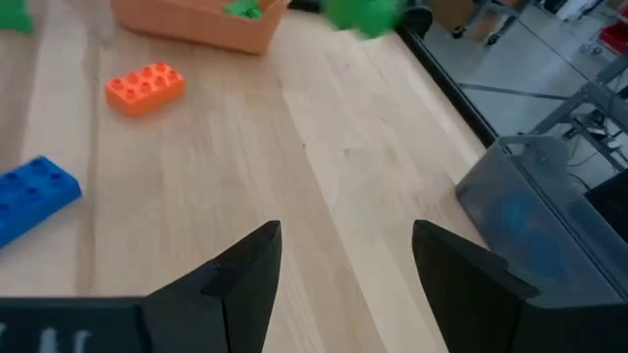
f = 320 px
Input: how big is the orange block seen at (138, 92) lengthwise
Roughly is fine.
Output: Around 70 millimetres
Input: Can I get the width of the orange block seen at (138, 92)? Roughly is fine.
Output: Around 36 millimetres
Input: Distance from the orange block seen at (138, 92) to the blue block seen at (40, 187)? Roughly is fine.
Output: Around 116 millimetres
